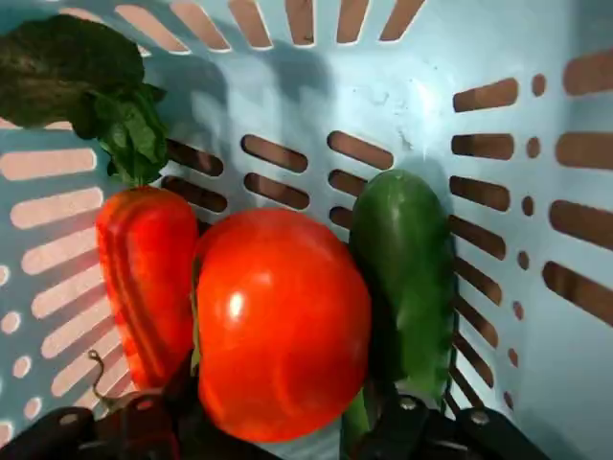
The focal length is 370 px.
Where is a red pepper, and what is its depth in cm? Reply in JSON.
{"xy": [146, 225], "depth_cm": 15.1}
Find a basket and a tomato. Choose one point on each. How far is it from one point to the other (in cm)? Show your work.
Basket: at (480, 96), depth ≈ 12.1 cm
Tomato: at (283, 301), depth ≈ 11.8 cm
Gap in the image plane ≈ 9.3 cm
Depth gap = 12.1 - 11.8 = 0.3 cm
Total distance = √(gap in the image plane² + depth gap²) = √(9.3² + 0.3²) = 9.3 cm
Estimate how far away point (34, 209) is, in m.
0.135
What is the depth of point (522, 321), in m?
0.109
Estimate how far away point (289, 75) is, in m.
0.170
